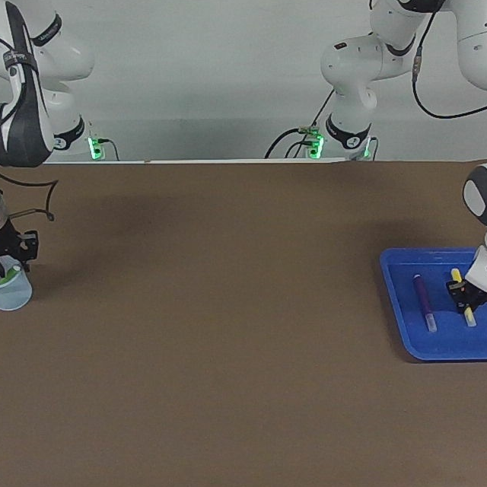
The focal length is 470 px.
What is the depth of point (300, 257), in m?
1.07
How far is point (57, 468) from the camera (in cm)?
80.7
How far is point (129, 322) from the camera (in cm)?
97.2
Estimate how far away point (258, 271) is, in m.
1.05
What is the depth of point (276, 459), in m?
0.82
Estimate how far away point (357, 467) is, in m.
0.81
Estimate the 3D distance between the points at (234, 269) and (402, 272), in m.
0.37
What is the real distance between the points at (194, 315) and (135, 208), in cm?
32.8
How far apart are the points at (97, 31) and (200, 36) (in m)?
0.35
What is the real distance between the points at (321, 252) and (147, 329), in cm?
43.7
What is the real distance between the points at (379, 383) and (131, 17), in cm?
135.5
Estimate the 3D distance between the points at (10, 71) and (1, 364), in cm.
54.4
